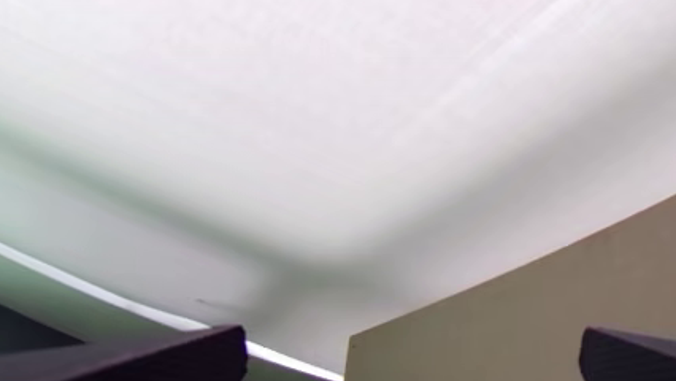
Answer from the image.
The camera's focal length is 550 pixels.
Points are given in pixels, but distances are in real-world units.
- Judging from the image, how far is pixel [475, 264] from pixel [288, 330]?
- 54.0 cm
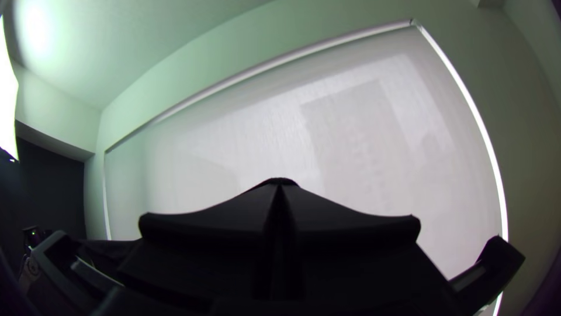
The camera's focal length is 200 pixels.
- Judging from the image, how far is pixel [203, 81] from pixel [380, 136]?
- 70.8 cm
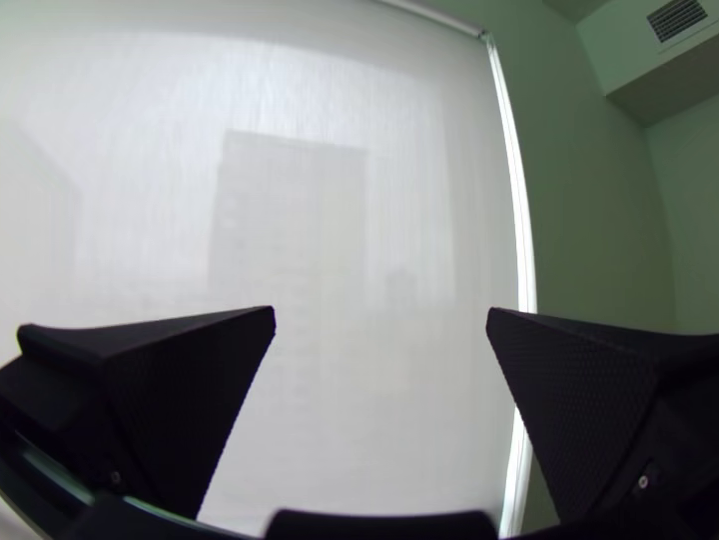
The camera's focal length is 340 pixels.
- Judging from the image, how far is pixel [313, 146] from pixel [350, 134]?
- 6.3 cm
